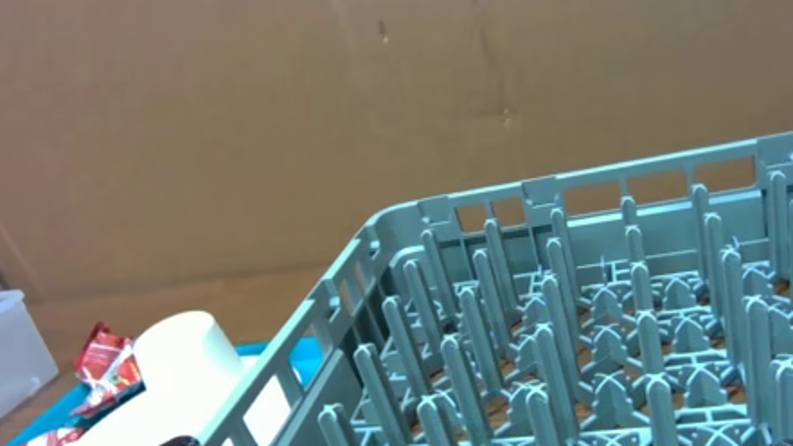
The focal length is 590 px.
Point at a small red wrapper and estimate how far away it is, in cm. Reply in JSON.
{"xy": [106, 371], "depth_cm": 53.4}
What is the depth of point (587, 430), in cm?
34.2
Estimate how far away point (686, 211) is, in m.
0.476
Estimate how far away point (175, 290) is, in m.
0.781
